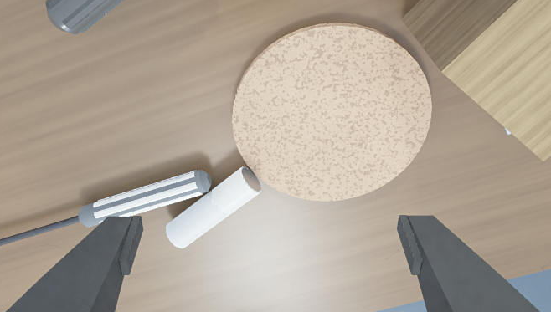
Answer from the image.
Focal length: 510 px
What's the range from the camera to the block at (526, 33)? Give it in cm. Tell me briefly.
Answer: The distance from the camera to the block at (526, 33) is 15.3 centimeters.
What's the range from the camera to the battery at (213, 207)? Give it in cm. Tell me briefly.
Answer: The distance from the camera to the battery at (213, 207) is 23.4 centimeters.
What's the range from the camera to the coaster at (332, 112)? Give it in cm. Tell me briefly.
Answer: The distance from the camera to the coaster at (332, 112) is 22.0 centimeters.
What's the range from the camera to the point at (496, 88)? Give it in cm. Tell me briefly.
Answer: The distance from the camera to the point at (496, 88) is 16.3 centimeters.
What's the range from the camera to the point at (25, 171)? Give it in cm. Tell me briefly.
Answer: The distance from the camera to the point at (25, 171) is 23.7 centimeters.
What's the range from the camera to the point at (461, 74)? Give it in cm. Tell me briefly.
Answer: The distance from the camera to the point at (461, 74) is 16.0 centimeters.
